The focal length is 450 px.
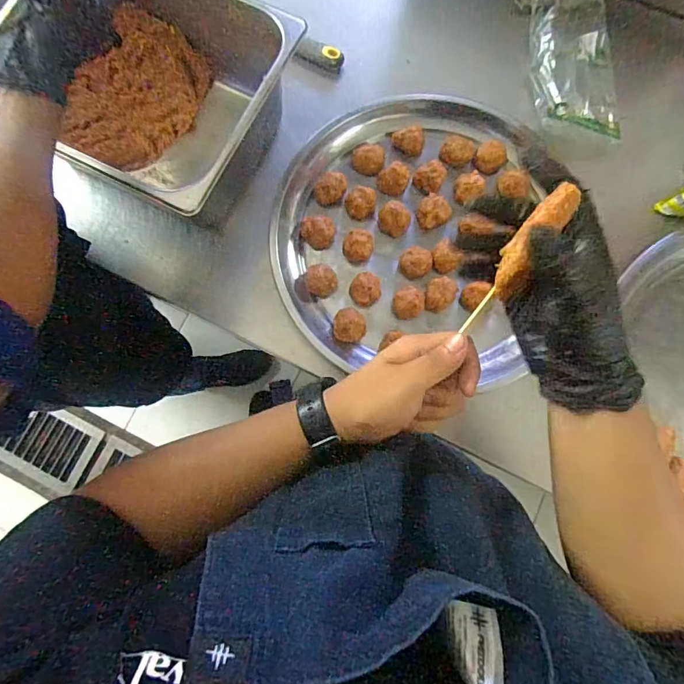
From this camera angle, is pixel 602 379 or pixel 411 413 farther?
pixel 411 413

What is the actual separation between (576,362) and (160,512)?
307mm

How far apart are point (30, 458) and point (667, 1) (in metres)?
1.89

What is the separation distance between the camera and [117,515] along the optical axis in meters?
0.34

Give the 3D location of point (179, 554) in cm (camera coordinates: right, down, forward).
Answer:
(-11.1, 14.2, 31.5)

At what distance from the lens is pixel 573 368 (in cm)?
31.0

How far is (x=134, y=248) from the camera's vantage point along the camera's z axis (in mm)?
596

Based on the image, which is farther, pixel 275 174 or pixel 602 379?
pixel 275 174

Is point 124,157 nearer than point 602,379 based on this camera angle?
No

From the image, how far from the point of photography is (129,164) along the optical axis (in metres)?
0.59

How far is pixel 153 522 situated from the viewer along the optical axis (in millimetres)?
330

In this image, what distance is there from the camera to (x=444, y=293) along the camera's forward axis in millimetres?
566

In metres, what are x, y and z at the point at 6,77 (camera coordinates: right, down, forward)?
(-0.267, -0.211, 0.335)

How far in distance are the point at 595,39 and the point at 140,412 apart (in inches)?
56.66

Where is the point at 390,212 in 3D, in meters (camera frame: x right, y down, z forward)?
(0.061, -0.171, 0.585)

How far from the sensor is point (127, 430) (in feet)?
4.71

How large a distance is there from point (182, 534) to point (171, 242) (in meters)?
0.40

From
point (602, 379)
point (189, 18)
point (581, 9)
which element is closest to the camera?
point (602, 379)

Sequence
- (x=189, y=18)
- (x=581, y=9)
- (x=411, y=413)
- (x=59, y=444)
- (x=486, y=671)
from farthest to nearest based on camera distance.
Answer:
(x=59, y=444) → (x=581, y=9) → (x=189, y=18) → (x=411, y=413) → (x=486, y=671)

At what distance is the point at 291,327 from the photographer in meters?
0.58

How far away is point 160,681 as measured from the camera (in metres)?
0.18

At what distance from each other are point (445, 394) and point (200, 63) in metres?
0.58

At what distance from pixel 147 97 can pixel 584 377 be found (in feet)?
2.00
